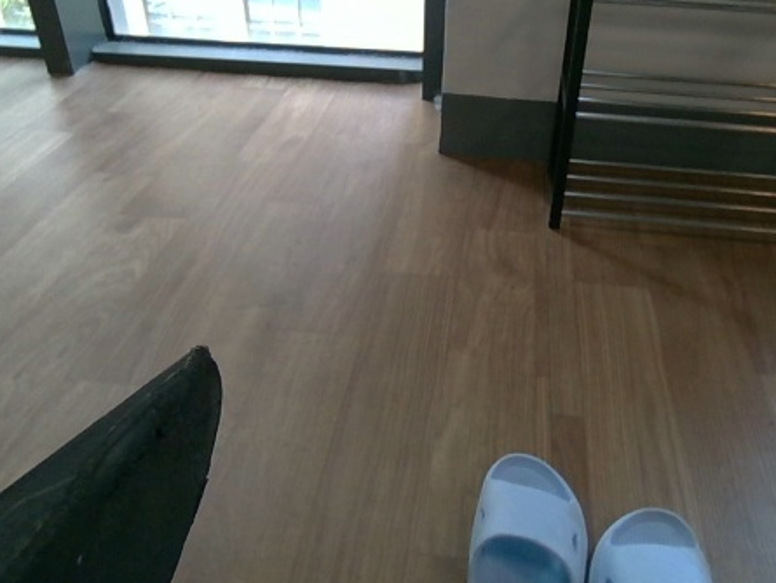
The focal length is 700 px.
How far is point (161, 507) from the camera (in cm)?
8.3
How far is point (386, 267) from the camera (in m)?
0.96
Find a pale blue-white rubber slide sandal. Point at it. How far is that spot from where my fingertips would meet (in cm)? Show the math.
Where the fingertips would meet: at (495, 372), depth: about 10.2 cm
Pale blue-white rubber slide sandal: at (529, 552), depth: about 57.1 cm
Forward = object depth - fingertip depth = 57.1 - 10.2 = 46.9 cm
Right of the fingertips: about 6.9 cm
Down from the fingertips: about 24.7 cm
Total distance = sqrt(forward^2 + right^2 + down^2) = sqrt(46.9^2 + 6.9^2 + 24.7^2) = 53.5 cm
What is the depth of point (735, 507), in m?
0.65
